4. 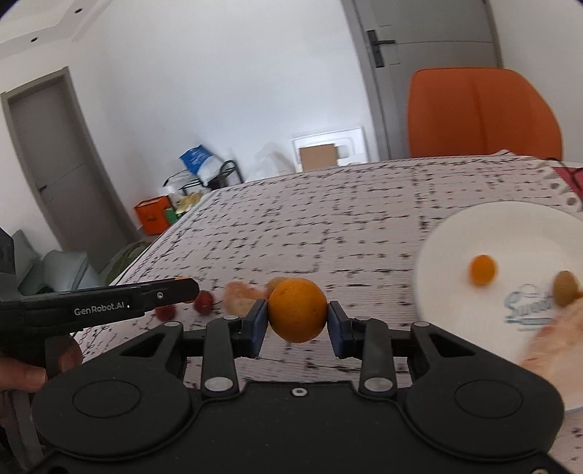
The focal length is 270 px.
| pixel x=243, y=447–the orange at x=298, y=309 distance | 0.08 m |
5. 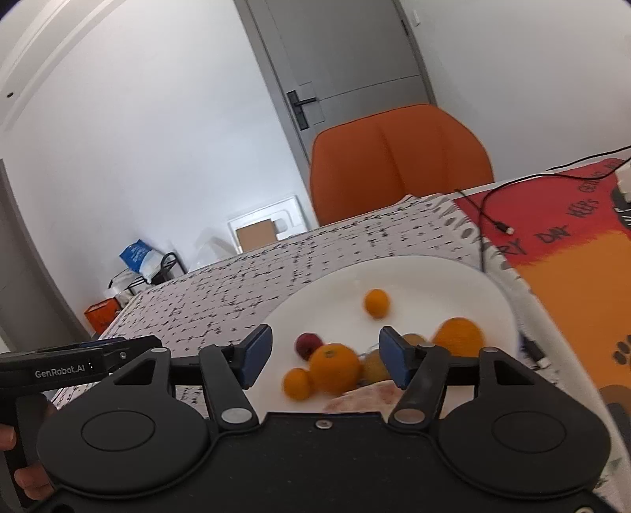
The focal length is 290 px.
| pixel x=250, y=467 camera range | 0.04 m |
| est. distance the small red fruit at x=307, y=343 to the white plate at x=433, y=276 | 0.12 m |
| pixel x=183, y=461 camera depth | 0.04 m |
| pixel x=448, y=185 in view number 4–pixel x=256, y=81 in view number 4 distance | 1.60 m |
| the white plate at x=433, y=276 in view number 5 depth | 0.24 m |
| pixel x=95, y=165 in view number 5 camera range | 1.57 m |
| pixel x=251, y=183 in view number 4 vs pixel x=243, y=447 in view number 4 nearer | pixel x=243, y=447 in view number 4 |
